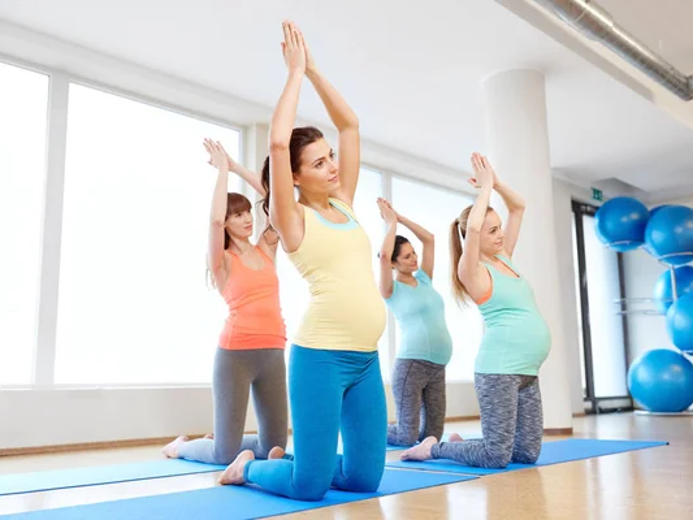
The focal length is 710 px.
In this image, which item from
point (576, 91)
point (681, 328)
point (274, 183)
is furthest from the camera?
point (681, 328)

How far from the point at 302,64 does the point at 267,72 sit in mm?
2911

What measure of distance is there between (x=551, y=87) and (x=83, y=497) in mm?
4321

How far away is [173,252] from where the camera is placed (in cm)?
507

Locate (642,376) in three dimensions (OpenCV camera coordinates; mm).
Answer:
(2717, 1067, 6472)

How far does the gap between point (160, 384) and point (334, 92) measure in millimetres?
3153

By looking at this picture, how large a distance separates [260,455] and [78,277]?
2124 mm

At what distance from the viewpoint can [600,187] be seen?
26.9 feet

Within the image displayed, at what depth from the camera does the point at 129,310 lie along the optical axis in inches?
187

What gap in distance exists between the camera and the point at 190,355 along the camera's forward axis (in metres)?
5.10

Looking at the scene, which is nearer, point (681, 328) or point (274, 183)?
point (274, 183)

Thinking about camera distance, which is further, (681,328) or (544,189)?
(681,328)

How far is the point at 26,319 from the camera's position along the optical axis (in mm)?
4311

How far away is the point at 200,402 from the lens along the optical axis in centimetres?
483

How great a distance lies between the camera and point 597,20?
392cm

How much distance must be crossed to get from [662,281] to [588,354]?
1242 millimetres

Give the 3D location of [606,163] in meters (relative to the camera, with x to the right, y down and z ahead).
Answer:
(2.66, -0.99, 7.23)

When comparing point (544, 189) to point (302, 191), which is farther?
point (544, 189)

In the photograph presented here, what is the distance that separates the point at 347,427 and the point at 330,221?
0.63 metres

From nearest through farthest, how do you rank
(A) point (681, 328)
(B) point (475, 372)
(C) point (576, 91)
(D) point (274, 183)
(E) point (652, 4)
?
(D) point (274, 183)
(B) point (475, 372)
(E) point (652, 4)
(C) point (576, 91)
(A) point (681, 328)

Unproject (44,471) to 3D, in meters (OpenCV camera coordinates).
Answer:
(-1.31, 0.92, 3.13)

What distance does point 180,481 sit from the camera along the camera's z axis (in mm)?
2717

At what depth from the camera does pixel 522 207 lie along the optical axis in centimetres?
321
